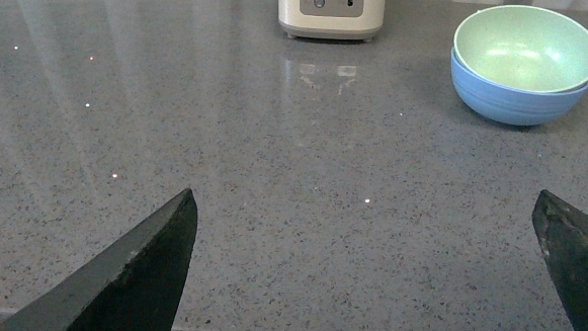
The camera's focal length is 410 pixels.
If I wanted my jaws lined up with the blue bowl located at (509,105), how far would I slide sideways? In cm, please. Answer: Approximately 16.8 centimetres to the right.
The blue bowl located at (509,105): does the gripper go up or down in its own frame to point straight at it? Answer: In the tool frame, the vertical direction toward the blue bowl located at (509,105) is down.
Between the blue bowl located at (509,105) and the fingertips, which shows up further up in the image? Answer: In the image, the blue bowl located at (509,105) appears further up.
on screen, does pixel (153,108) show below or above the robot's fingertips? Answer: Pixel (153,108) appears above the robot's fingertips in the shot.
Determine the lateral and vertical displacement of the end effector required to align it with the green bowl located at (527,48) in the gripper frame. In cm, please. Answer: It's 21.9 centimetres to the right and 8.5 centimetres down in the gripper's frame.
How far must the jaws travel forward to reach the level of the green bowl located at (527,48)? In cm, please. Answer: The green bowl located at (527,48): 34.9 centimetres.
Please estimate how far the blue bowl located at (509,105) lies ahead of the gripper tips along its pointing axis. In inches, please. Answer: Something like 10.2 inches.
